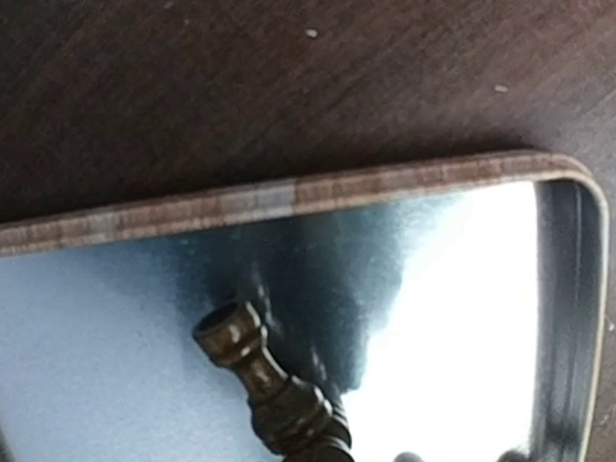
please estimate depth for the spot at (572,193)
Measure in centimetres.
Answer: 10.3 centimetres
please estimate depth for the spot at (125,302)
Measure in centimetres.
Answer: 10.6 centimetres
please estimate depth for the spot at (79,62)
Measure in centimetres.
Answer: 9.4 centimetres
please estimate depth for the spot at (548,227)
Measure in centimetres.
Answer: 10.4 centimetres
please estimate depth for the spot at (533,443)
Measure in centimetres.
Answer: 12.0 centimetres
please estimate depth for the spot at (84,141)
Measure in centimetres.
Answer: 9.9 centimetres
